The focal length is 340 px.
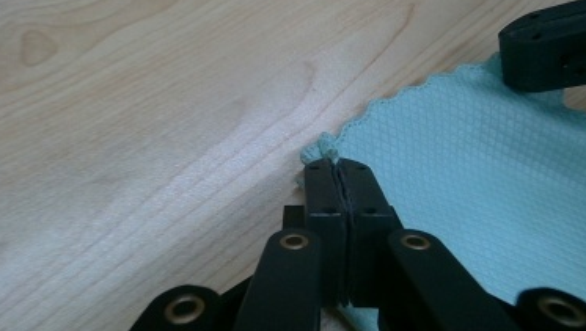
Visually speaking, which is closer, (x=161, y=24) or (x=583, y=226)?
(x=583, y=226)

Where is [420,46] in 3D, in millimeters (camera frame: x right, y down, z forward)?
(56, -53, 150)

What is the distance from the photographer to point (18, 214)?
99 mm

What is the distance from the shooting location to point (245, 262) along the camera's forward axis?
10.4 cm

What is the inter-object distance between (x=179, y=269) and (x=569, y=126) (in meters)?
0.144

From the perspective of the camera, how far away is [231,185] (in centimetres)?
11.2

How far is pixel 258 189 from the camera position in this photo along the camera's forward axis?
113 millimetres

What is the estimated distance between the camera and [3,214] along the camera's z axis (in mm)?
98

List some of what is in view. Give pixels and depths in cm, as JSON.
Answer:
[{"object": "cloth", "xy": [486, 168], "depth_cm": 11.4}]

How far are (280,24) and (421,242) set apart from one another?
10.8 cm

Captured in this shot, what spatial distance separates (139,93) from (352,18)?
0.310ft

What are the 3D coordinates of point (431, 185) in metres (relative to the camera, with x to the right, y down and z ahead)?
(0.044, 0.007, 0.107)

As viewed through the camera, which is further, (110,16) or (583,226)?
(110,16)

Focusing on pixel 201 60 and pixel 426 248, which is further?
pixel 201 60

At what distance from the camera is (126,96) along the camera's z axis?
11.8 cm

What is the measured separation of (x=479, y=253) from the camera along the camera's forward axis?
9.9 cm

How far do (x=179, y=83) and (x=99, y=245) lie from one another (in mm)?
60

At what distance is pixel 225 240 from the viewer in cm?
10.5
